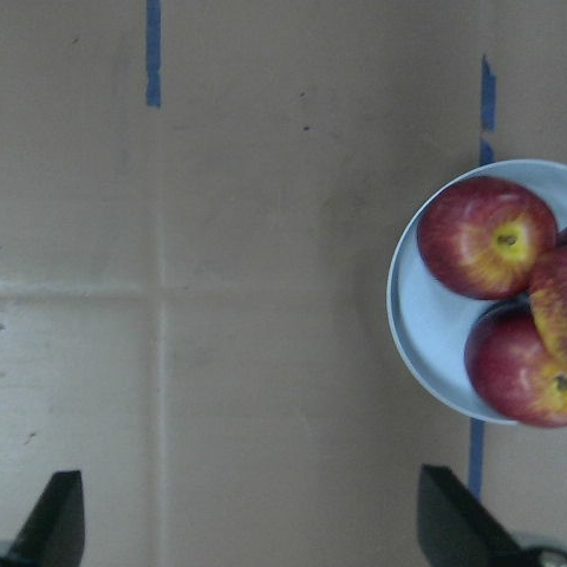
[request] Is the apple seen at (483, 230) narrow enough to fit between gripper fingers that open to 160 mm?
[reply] Yes.
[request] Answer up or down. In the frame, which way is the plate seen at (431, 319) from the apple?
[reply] down
